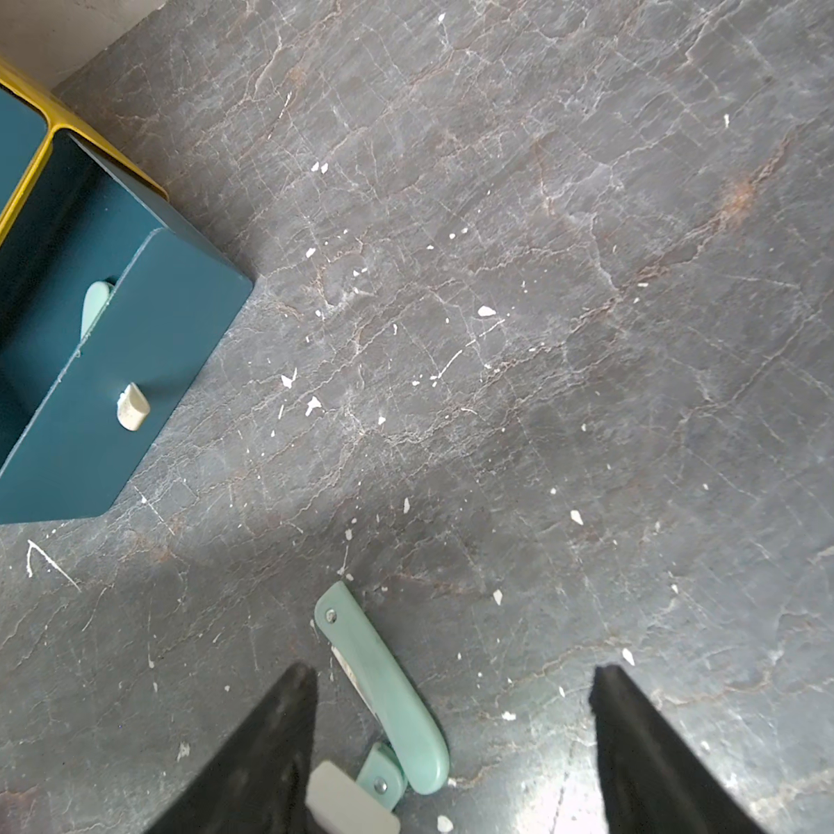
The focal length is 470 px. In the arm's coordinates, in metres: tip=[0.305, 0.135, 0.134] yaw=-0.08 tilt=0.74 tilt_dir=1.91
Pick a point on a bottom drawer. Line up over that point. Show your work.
Bottom drawer: at (23, 386)
Going straight down, the gripper lands at: (558, 594)
Error right in the picture: about -0.389 m
Error up in the picture: about 0.118 m
Picture right, in the arm's axes = (cos(yaw), sin(yaw)) = (cos(-0.08), sin(-0.08)) = (0.997, -0.080)
Picture up, in the arm's axes = (-sin(yaw), cos(yaw)) = (0.080, 0.997)
Move = error right * picture right + error up * picture up = -0.389 * (0.997, -0.080) + 0.118 * (0.080, 0.997) = (-0.378, 0.149) m
Goal = tip + move = (0.305, 0.135) + (-0.378, 0.149) = (-0.073, 0.284) m
Distance to move = sqrt((-0.378)^2 + 0.149^2) = 0.406 m
Lined up before the move (within 0.02 m)? 0.406 >= 0.02, so no
